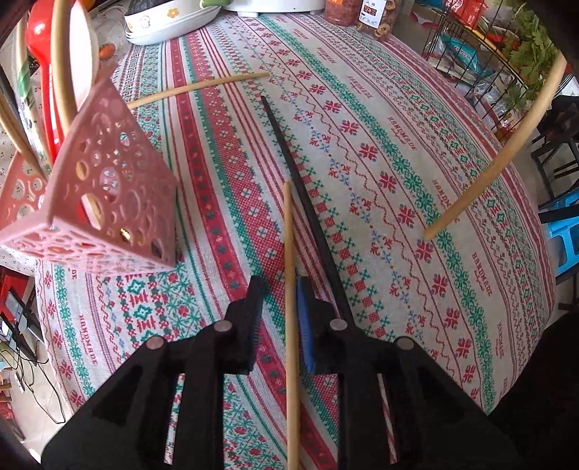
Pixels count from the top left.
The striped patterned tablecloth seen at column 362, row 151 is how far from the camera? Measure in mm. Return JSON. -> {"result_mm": 157}
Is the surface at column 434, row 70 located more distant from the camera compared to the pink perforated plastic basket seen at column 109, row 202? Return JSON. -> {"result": true}
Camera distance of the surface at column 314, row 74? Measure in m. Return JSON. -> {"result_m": 0.192}
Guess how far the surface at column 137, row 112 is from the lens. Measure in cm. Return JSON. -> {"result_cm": 17.2}
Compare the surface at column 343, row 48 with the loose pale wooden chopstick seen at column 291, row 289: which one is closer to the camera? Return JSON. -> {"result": "loose pale wooden chopstick seen at column 291, row 289"}
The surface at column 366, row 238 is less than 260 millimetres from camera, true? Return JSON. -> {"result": true}
